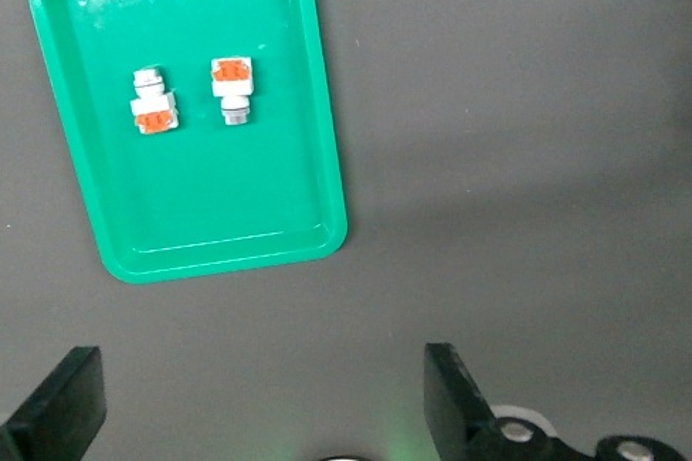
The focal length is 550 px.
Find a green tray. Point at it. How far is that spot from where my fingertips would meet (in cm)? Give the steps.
Where the fingertips would meet: pixel (266, 381), depth ~ 16.4 cm
Green tray: pixel (206, 196), depth ~ 59.1 cm
Ahead = object depth - fingertip depth = 59.1 - 16.4 = 42.7 cm
Right of the fingertips ~ -9.1 cm
Down from the fingertips ~ -3.8 cm
Straight-line distance = sqrt(ahead**2 + right**2 + down**2) = sqrt(42.7**2 + (-9.1)**2 + (-3.8)**2) = 43.8 cm
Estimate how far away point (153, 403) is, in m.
0.669
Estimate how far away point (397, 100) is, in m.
0.562
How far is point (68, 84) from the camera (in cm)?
53.5
